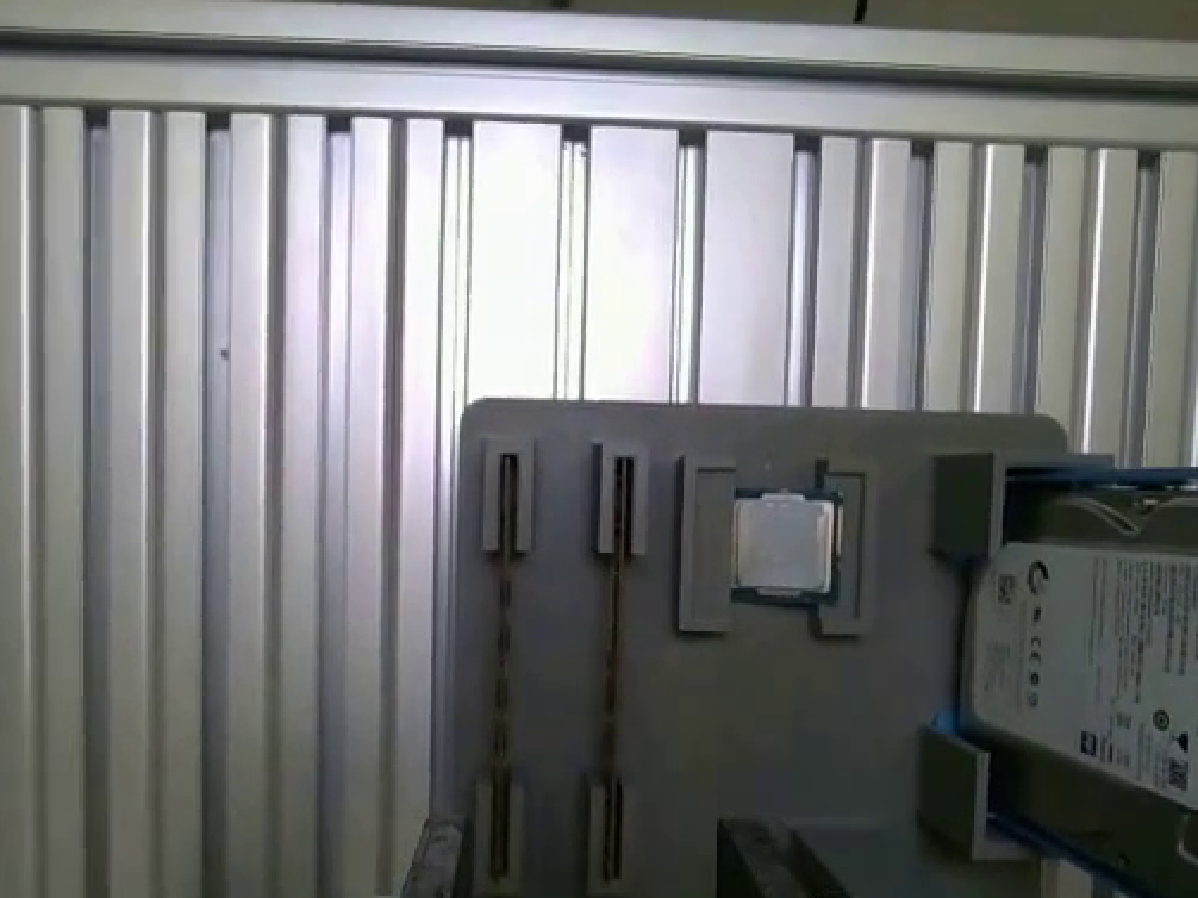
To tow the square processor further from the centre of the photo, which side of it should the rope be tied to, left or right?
right

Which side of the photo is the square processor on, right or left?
right

